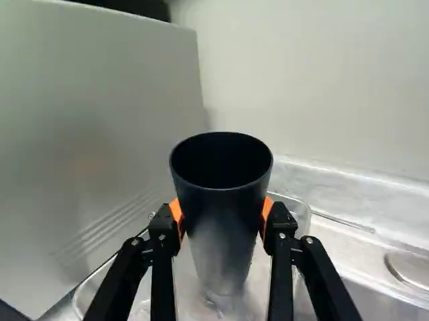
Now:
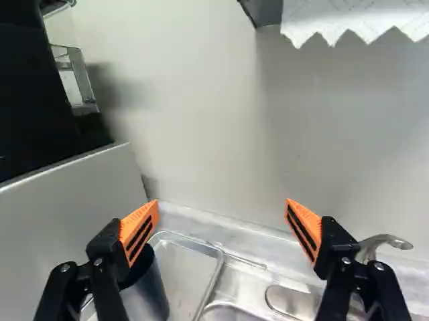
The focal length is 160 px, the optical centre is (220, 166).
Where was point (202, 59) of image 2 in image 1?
out of view
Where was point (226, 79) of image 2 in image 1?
out of view
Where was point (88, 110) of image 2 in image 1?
out of view
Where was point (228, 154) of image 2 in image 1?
[347, 42]
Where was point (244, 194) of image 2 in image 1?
[355, 117]
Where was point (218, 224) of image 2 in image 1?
[300, 166]
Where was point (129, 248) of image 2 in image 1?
on the gripper
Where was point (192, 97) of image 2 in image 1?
out of view
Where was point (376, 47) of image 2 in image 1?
out of view
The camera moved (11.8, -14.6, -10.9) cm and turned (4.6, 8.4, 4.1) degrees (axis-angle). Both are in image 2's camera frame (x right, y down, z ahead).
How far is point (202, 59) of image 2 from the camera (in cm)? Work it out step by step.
Same point in image 1: out of view, so can't triangulate
Depth by eye ≈ 31.6 cm
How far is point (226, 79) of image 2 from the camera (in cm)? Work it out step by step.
Same point in image 1: out of view, so can't triangulate
Depth by eye ≈ 31.4 cm
